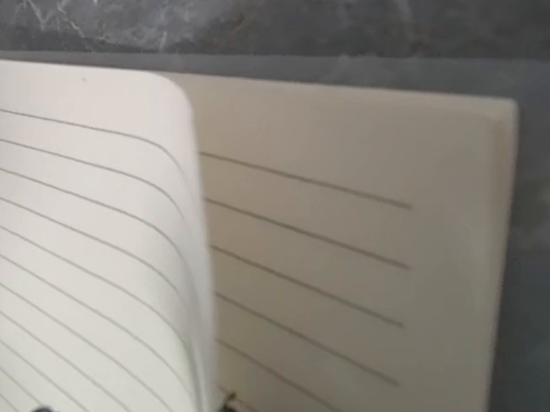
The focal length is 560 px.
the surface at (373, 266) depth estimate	9cm
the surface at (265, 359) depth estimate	10cm
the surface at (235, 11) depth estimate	10cm
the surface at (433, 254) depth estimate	9cm
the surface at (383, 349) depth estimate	9cm
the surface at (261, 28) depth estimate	10cm
